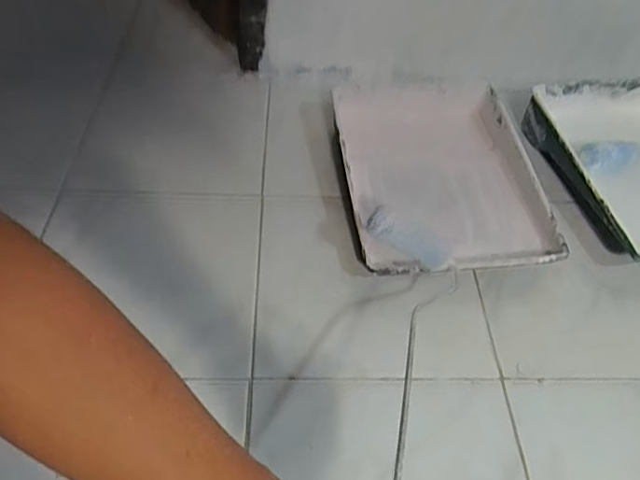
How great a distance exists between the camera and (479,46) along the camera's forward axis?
3.431 feet

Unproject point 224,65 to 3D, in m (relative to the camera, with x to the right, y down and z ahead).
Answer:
(-0.189, -0.345, 1.045)

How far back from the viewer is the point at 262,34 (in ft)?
3.33

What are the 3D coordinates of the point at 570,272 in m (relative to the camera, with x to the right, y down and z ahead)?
(0.361, 0.046, 0.761)

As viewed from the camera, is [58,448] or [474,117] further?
[474,117]

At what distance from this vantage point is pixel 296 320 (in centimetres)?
68.7

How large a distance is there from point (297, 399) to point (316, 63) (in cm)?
72.6

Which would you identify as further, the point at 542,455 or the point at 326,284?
the point at 326,284

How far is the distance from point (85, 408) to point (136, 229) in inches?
22.66

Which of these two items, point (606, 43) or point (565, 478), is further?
point (606, 43)

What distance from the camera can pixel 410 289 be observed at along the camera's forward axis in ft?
2.36

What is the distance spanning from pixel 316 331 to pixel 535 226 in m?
0.37

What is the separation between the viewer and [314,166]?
3.003 ft

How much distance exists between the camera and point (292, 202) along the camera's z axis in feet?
2.75

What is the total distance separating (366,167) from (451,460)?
1.588ft

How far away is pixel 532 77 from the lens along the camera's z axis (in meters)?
1.12

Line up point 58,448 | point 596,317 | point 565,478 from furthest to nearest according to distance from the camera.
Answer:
point 596,317 → point 565,478 → point 58,448

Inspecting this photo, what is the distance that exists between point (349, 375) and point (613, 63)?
2.999 feet

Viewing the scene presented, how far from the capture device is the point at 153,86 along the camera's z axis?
3.318 feet

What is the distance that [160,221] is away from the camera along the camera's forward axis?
0.80 metres

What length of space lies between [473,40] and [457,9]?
0.275 feet

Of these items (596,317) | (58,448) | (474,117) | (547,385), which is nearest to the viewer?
(58,448)

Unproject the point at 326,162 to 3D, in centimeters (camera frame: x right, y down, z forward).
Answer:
(1.0, -13.2, 89.1)
